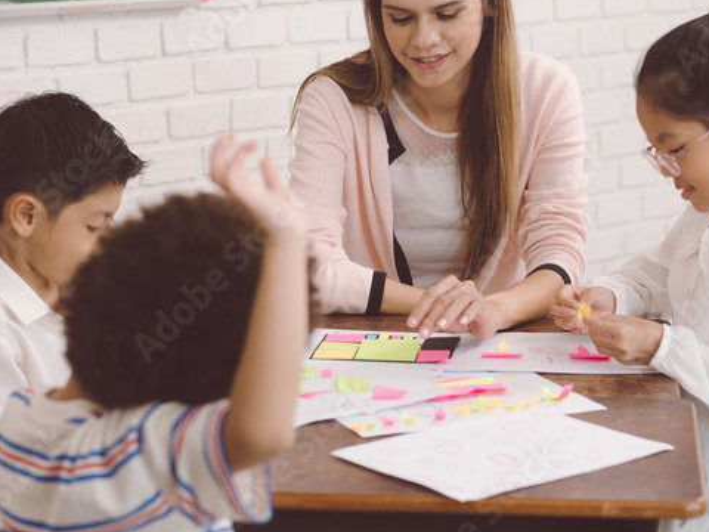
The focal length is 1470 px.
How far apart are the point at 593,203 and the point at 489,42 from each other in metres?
1.65

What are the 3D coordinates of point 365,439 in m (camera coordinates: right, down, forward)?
(0.01, 0.19, 1.58)

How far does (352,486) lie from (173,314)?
1.28ft

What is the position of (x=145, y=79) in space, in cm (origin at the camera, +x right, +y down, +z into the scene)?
(-43, -38, 299)

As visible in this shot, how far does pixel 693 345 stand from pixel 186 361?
0.79 m

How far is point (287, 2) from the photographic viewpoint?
3202mm

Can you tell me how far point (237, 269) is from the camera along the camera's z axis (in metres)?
1.11

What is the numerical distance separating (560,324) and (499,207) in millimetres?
335

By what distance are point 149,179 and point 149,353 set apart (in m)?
1.93

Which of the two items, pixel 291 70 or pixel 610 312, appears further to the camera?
pixel 291 70

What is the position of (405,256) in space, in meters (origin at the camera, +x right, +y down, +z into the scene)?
(0.08, -0.02, 2.36)

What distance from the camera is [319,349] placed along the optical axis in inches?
76.4

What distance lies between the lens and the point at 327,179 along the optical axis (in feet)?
7.56

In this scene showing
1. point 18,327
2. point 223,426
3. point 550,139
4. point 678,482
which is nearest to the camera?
point 223,426

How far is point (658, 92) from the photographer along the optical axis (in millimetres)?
1806

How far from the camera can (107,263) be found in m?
1.13

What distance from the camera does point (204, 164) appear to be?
10.2 feet

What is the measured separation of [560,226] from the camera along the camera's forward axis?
89.4 inches

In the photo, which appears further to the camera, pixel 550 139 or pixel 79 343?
pixel 550 139

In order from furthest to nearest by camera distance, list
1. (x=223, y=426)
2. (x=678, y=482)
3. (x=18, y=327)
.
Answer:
1. (x=18, y=327)
2. (x=678, y=482)
3. (x=223, y=426)

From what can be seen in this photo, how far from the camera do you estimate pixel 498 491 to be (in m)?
1.41

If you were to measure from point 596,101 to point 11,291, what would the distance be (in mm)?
2375

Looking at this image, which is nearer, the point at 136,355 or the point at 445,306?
the point at 136,355
